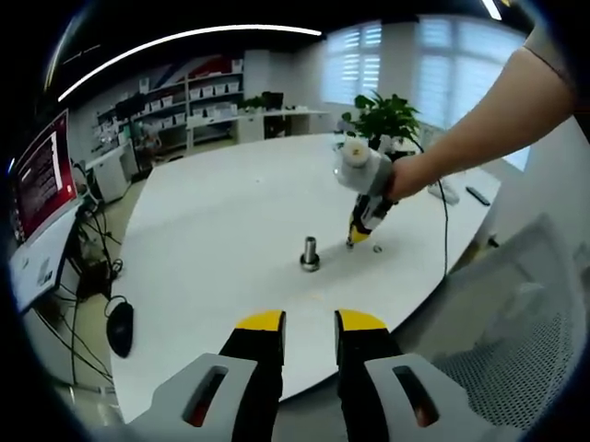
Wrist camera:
Between pixel column 218, row 102 and the stud at column 310, row 250, the one more in the foreground is the stud at column 310, row 250.
Straight-line distance, pixel column 438, row 261 to pixel column 367, row 209: 0.238 meters.
The distance from the camera to pixel column 228, row 311 is 0.279 meters.
Between pixel column 367, row 209 and pixel column 438, row 261, the one that lies farther from the camera is pixel column 438, row 261.
